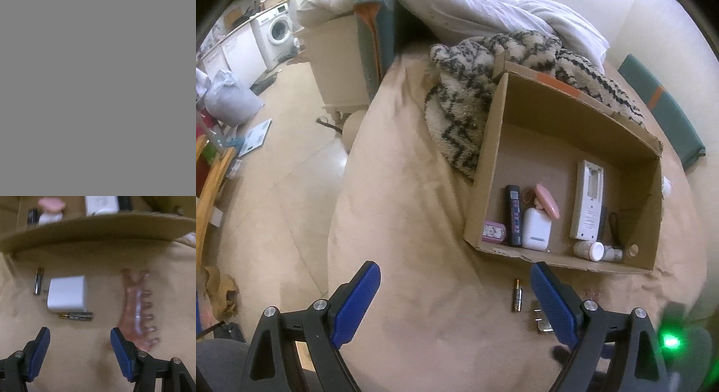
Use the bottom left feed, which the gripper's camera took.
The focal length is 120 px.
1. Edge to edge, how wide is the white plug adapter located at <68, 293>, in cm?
4.3
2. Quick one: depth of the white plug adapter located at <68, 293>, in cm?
13.8
